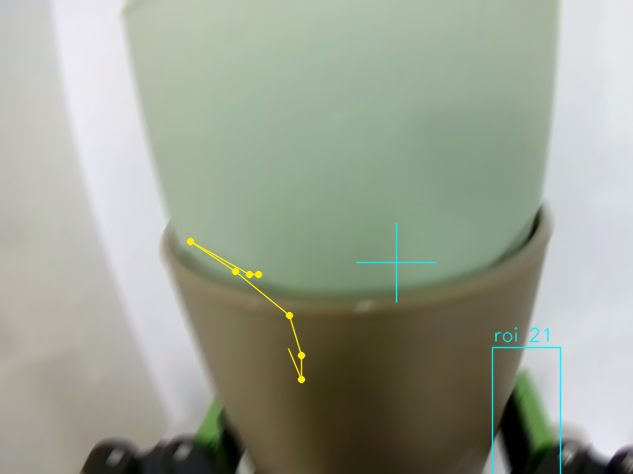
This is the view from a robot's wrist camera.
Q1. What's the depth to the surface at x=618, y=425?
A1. Around 19.5 centimeters.

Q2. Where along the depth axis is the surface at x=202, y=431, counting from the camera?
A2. Around 10.1 centimeters.

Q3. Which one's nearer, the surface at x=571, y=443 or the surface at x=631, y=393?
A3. The surface at x=571, y=443.

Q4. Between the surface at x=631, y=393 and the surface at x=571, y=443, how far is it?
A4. Around 16.0 centimeters.

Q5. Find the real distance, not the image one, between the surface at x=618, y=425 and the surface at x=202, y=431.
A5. Around 22.2 centimeters.

